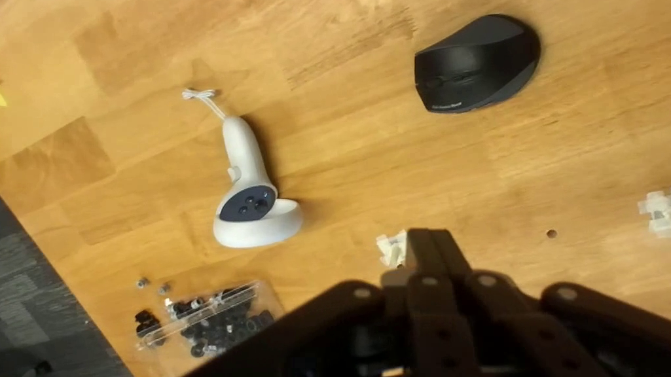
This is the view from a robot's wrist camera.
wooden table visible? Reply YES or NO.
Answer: YES
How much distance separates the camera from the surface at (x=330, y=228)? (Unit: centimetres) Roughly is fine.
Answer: 54
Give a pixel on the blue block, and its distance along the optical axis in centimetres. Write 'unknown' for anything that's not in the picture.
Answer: unknown
